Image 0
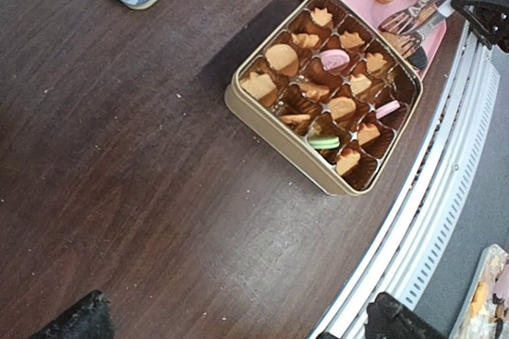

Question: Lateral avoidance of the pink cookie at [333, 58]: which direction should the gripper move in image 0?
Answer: left

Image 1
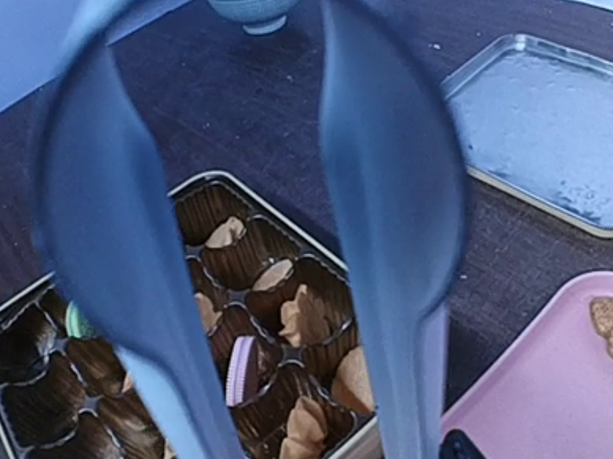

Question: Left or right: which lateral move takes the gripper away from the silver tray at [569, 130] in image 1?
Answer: left

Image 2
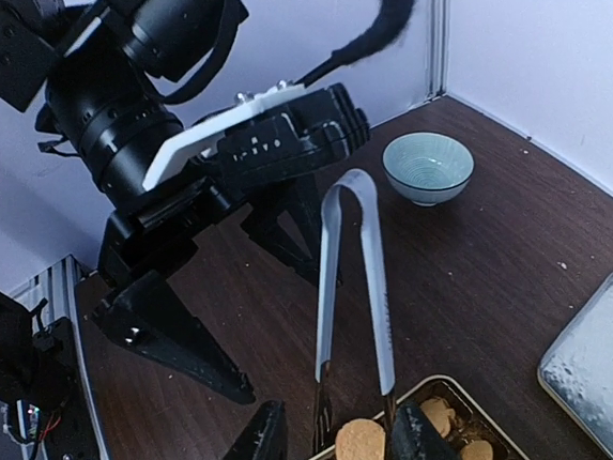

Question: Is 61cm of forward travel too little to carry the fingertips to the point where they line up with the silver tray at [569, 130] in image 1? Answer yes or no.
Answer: no

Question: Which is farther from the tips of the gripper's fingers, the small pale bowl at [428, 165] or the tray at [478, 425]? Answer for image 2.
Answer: the small pale bowl

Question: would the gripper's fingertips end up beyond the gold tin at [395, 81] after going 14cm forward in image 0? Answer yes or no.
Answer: no

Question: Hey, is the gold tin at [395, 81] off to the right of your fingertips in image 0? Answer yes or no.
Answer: yes

